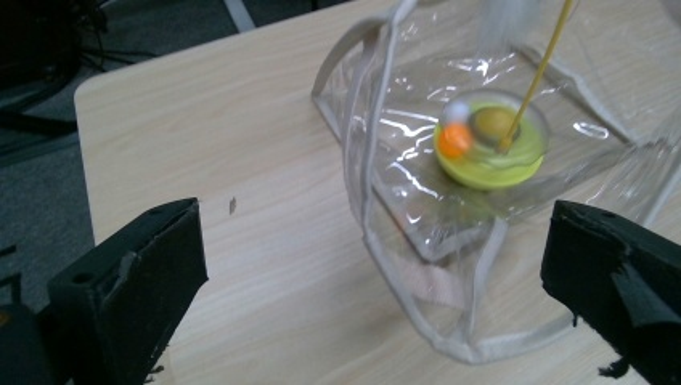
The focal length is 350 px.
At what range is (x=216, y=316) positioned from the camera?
254mm

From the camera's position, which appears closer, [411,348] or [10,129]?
[411,348]

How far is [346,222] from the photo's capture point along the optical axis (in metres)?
0.292

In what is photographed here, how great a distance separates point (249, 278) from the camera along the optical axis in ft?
0.879

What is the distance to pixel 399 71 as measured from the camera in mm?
379

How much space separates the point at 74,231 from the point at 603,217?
1211mm

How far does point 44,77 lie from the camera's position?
1.265 metres

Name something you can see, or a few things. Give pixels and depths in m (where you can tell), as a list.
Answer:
- bag [402,185]: 0.305 m
- dish [489,158]: 0.260 m
- ball [453,140]: 0.272 m
- thin yellow stick [543,68]

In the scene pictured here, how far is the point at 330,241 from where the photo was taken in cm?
28.3

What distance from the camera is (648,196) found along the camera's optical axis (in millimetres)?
306

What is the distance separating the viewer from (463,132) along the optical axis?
27.1 centimetres

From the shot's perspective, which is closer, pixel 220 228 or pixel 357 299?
pixel 357 299

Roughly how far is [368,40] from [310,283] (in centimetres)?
17.4

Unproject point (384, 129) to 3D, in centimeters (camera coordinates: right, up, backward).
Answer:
(4.3, 6.2, -33.9)

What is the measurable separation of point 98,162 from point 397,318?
0.299m

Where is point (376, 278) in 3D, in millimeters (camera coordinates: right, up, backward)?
(28, -66, -269)

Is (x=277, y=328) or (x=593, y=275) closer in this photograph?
(x=593, y=275)

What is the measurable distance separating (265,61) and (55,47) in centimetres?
127.7
